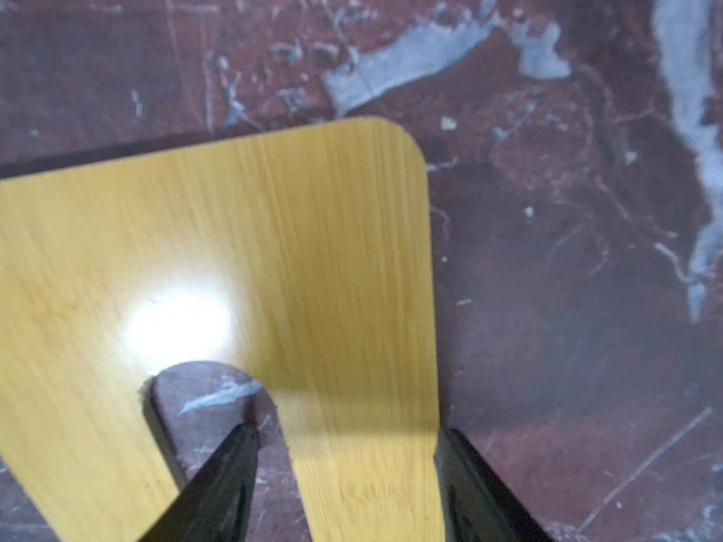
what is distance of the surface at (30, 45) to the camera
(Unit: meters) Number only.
0.058
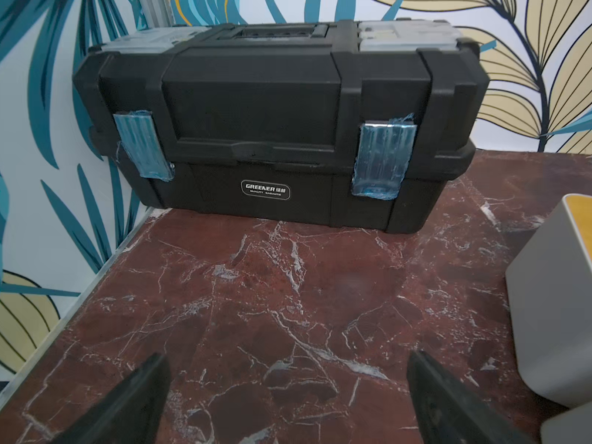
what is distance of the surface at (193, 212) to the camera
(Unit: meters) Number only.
0.354
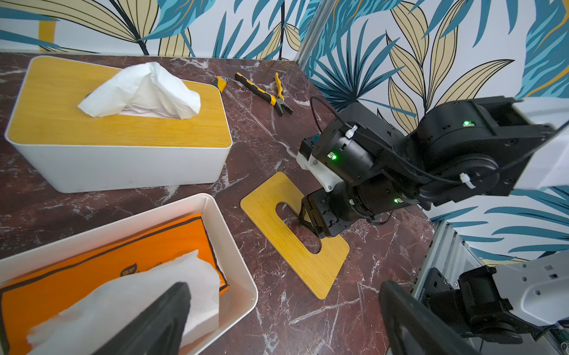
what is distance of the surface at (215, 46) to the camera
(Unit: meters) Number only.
0.553
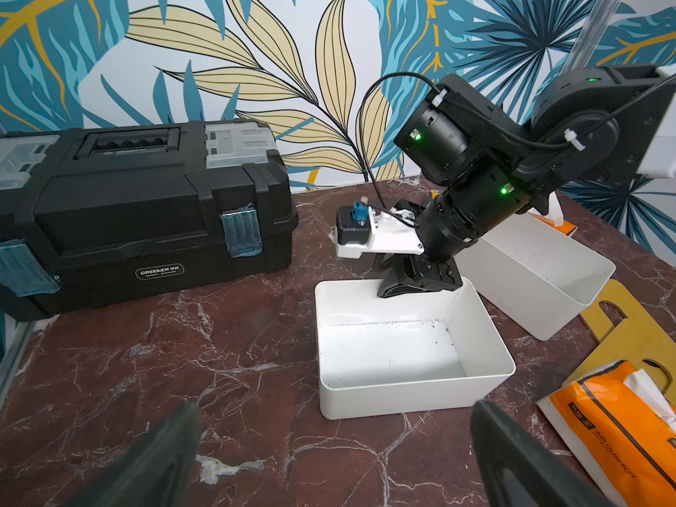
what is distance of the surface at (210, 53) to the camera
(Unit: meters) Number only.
0.474
